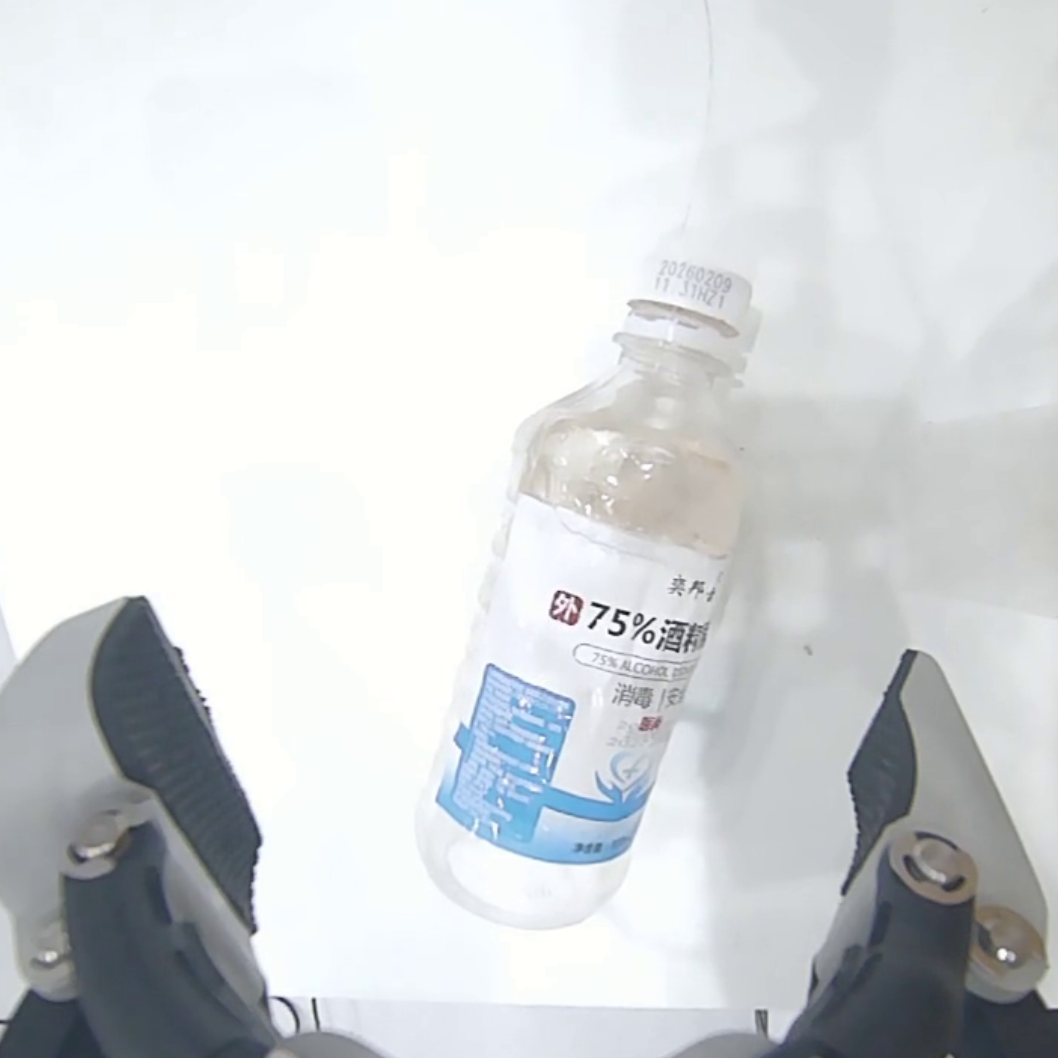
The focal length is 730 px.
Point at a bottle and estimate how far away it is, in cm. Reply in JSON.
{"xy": [618, 531], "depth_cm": 16.6}
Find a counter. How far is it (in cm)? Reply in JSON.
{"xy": [273, 196], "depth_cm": 21.8}
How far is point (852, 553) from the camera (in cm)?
21.9
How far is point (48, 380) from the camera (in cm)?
24.7
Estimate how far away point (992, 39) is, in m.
0.18
